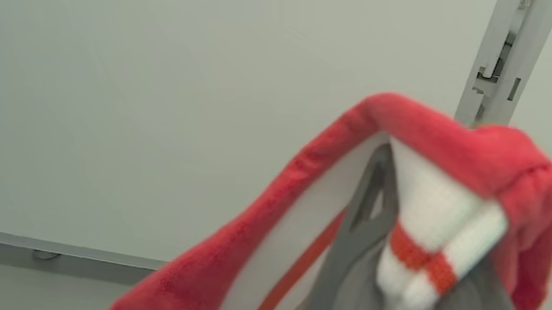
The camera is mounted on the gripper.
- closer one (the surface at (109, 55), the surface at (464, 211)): The surface at (464, 211)
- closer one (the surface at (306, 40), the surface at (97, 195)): The surface at (306, 40)
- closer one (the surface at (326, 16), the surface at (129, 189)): The surface at (326, 16)
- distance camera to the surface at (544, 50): 0.57 m
